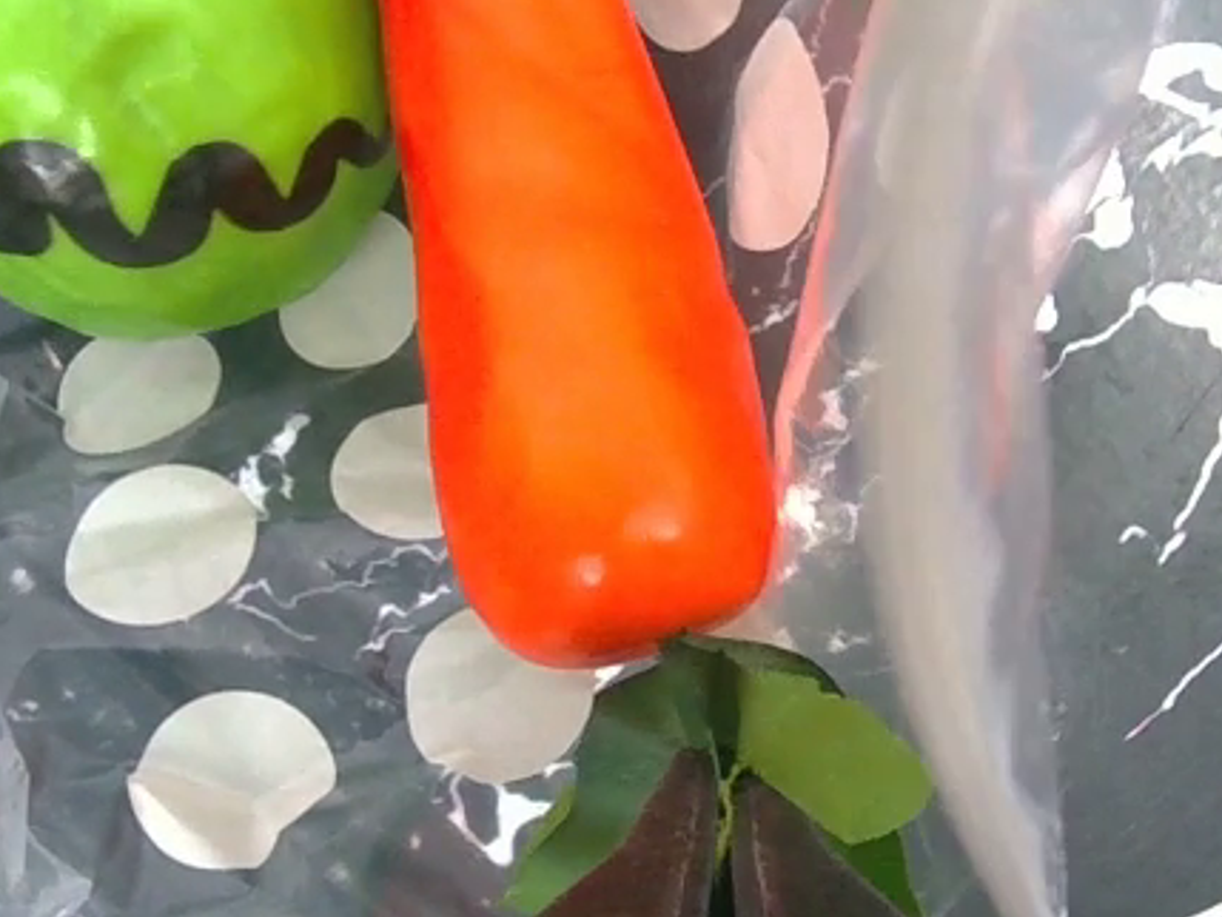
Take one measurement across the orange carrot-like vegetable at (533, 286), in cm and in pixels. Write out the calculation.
True size ≈ 3.9 cm
Opposite edges: (419, 302), (718, 261)
Apparent size = sqrt((718 - 419)^2 + (302 - 261)^2) = 302 px
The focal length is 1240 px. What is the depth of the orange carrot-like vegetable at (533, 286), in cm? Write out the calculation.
Depth = focal length * true size / apparent size = 1240 * 3.9 / 302 = 16.0 cm
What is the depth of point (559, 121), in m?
0.16
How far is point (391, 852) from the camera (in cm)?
28.6
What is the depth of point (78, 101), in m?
0.15
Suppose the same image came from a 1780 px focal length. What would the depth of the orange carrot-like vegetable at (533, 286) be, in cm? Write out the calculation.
Depth = focal length * true size / apparent size = 1780 * 3.9 / 302 = 23.0 cm
